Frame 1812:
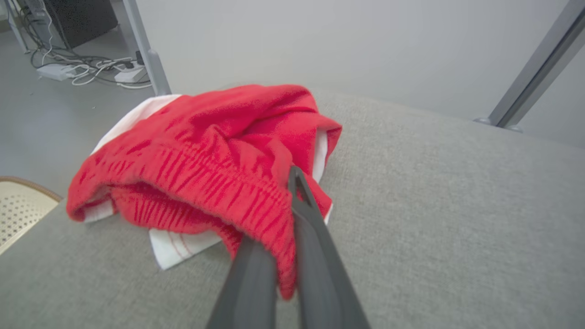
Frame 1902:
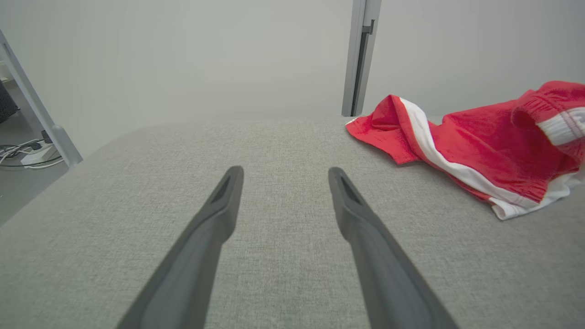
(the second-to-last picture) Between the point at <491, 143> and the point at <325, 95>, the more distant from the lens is the point at <325, 95>.
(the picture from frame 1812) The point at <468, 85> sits 479 mm from the camera.
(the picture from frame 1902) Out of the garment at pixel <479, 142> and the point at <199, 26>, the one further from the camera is the point at <199, 26>.
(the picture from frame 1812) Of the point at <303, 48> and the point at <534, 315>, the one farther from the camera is the point at <303, 48>.
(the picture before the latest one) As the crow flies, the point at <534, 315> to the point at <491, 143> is 176 mm.
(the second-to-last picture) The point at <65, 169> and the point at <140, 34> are 508 mm apart.
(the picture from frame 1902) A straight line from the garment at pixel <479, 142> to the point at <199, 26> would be 647 mm long.
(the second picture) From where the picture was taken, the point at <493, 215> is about 201 mm away.
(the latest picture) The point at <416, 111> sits 272 mm from the camera.
